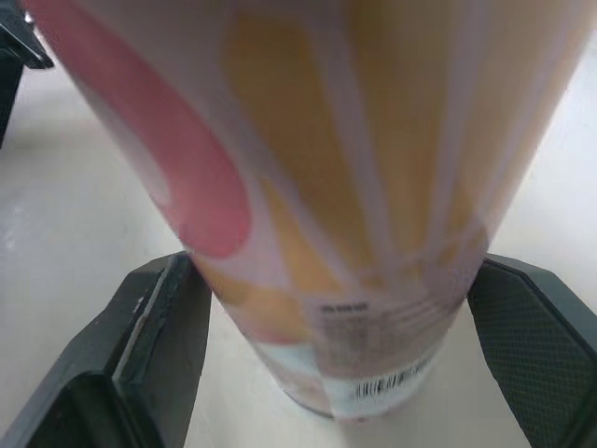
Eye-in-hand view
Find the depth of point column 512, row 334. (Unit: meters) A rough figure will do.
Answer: 0.07
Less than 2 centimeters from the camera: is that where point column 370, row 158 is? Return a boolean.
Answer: False
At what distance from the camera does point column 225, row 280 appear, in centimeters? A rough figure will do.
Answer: 6
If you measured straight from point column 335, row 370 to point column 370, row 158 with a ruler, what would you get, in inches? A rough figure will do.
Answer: 2
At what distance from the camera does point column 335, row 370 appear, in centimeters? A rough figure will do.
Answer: 7
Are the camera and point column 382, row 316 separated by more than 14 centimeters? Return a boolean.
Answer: False
